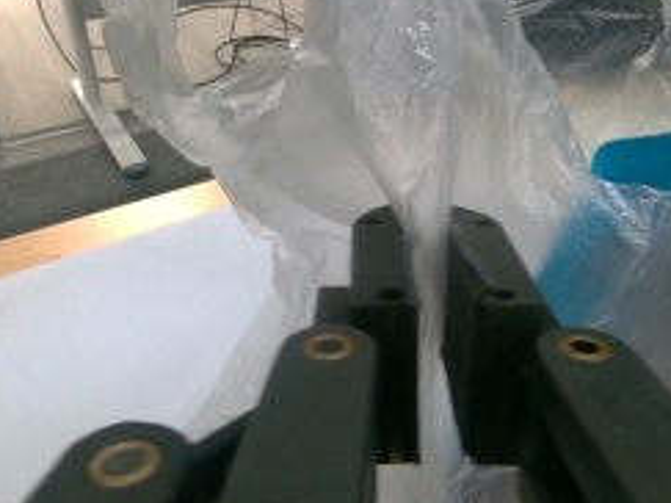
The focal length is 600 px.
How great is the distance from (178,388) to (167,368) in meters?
0.017

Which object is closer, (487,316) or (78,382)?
(487,316)

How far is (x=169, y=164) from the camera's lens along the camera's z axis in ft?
5.376

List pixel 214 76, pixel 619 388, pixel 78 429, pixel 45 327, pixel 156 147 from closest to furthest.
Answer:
pixel 619 388 < pixel 78 429 < pixel 45 327 < pixel 156 147 < pixel 214 76

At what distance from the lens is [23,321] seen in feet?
1.356

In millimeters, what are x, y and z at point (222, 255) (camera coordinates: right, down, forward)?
(-87, 4, 473)

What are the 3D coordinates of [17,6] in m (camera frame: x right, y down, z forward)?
(-1.137, -0.878, 2.250)

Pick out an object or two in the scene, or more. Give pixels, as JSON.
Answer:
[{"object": "plastic bag", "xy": [432, 147]}]

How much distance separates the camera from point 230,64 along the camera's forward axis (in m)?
2.072

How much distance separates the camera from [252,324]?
0.410 m

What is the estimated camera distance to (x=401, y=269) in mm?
94

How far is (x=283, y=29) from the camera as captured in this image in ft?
7.591

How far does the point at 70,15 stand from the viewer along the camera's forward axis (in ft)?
5.268

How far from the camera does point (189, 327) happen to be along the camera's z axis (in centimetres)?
41.8

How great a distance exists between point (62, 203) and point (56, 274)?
114.4 cm

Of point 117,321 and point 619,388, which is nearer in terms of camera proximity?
point 619,388

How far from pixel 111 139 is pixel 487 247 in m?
1.692

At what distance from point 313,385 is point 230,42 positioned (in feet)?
7.470
